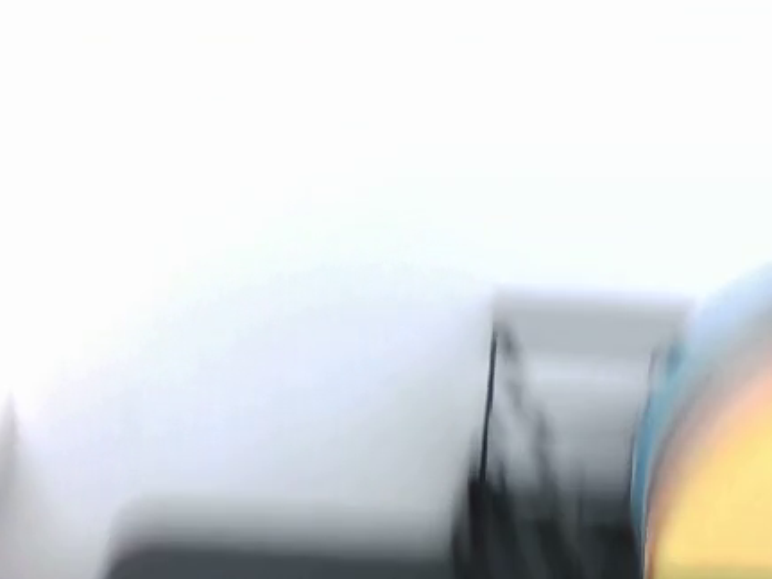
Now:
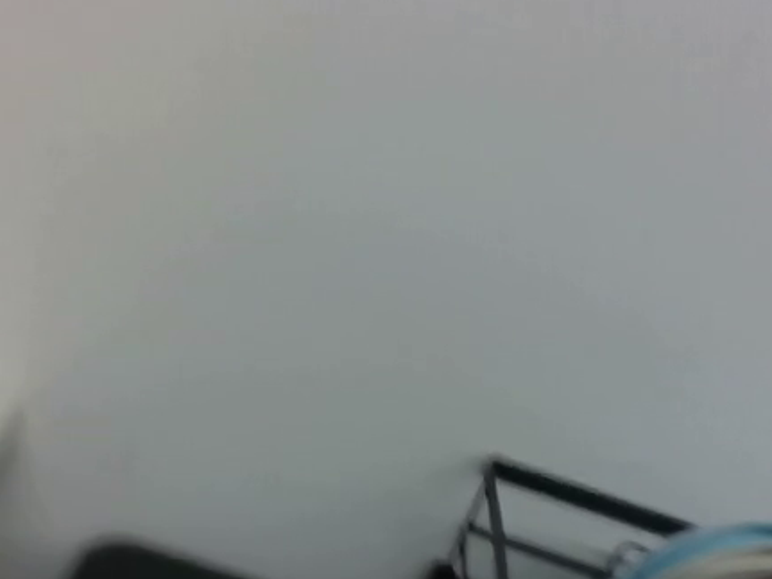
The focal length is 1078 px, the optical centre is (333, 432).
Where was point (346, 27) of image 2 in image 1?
out of view
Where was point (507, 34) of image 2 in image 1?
out of view
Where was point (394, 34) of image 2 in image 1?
out of view
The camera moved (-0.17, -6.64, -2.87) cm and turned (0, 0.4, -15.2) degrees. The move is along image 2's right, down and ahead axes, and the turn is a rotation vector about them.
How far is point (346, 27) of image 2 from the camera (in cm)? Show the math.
Match in image 1: out of view, so can't triangulate
Depth by eye ≈ 60.4 cm
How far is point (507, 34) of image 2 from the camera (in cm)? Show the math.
Match in image 1: out of view, so can't triangulate
Depth by eye ≈ 59.7 cm
